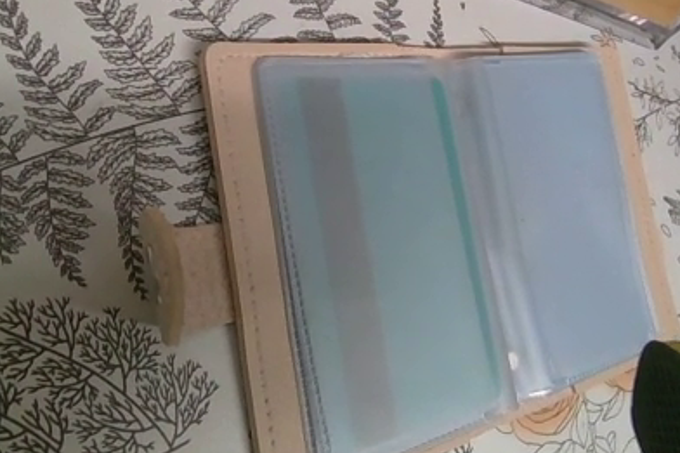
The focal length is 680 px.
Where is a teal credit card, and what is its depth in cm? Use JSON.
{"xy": [382, 233], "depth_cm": 16.5}
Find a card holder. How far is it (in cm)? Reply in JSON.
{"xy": [434, 250], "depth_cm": 17.2}
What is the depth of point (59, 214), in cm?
13.3
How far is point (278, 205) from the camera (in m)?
0.154
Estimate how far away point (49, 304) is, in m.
0.128
